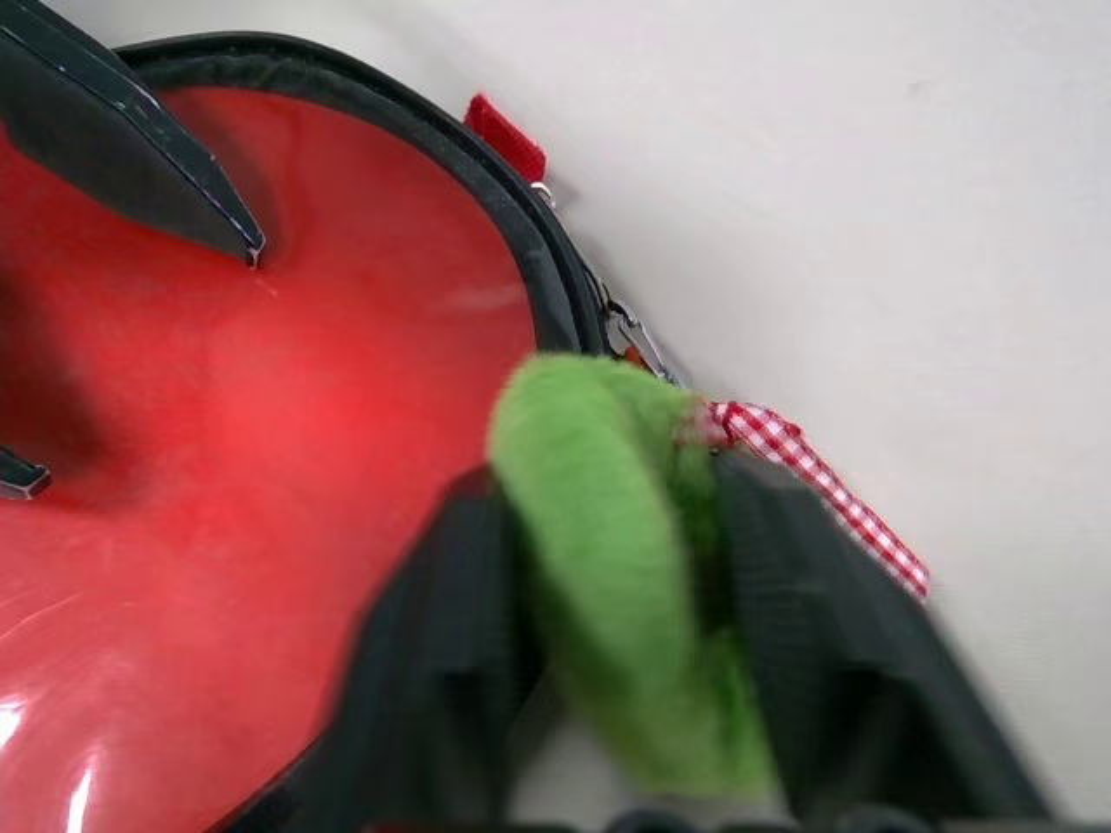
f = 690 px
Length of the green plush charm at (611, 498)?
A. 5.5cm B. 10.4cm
A. 5.5cm
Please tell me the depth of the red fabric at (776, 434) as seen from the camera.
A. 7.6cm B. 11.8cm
B. 11.8cm
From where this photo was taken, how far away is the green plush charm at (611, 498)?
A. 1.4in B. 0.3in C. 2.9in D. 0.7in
C. 2.9in
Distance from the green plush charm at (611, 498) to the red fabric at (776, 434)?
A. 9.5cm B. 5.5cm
B. 5.5cm
